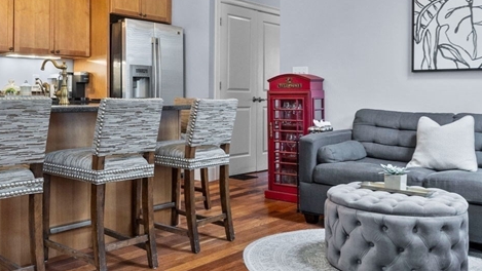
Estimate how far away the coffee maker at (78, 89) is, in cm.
587.9
